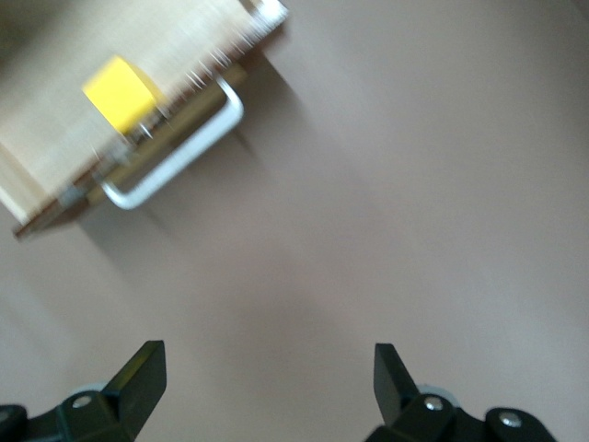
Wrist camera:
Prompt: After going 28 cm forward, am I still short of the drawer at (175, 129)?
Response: Nope.

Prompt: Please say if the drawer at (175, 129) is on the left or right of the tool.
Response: left

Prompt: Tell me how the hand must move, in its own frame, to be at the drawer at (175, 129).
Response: 11.0 cm to the left, 13.0 cm up, 21.3 cm forward.

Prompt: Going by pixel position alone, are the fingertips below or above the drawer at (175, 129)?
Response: Below.

